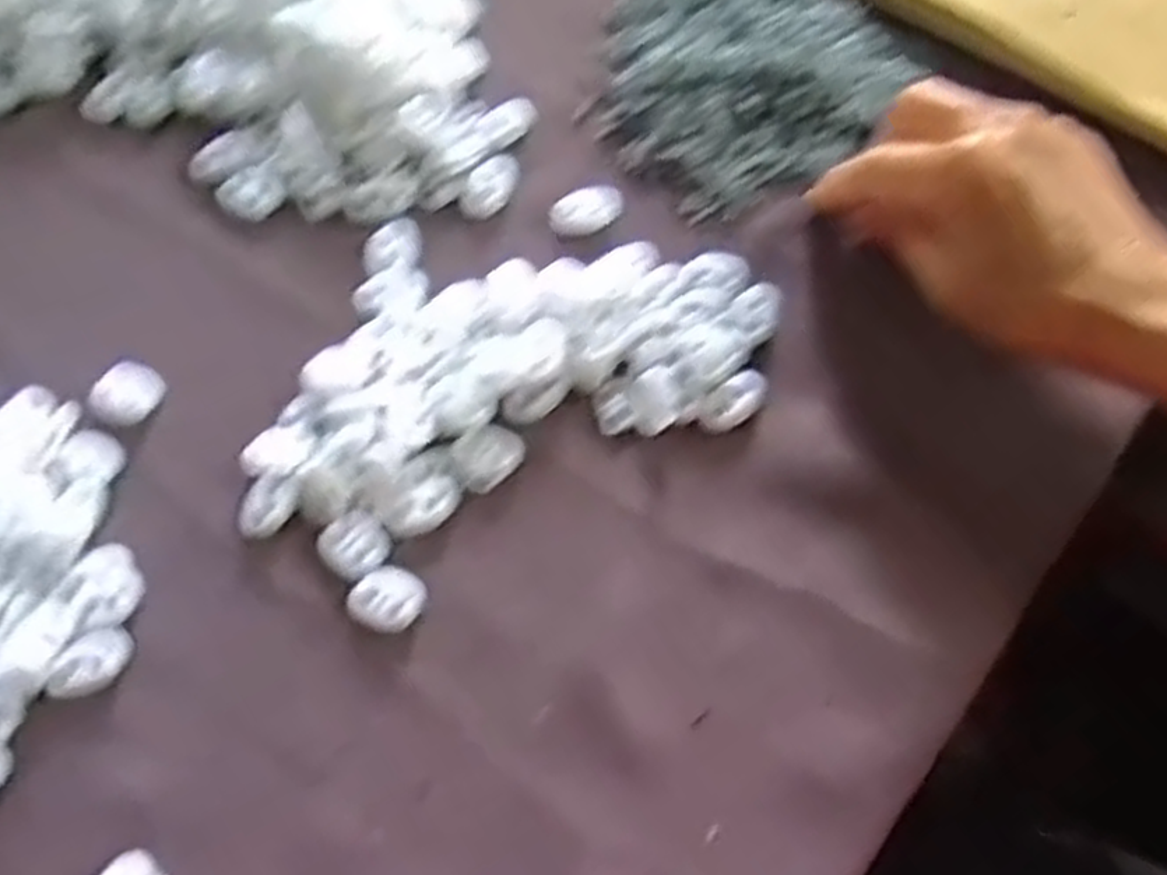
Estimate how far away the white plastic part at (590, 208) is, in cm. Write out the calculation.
Edges: (549, 225), (623, 200)
Actual span ≈ 3.0 cm
Span in the image = √((623 − 549)² + (225 − 200)²) = 78 px
Focal length ≈ 1050 px
Depth = focal length × actual span / span in the image = 1050 × 3.0 / 78 = 40.4 cm
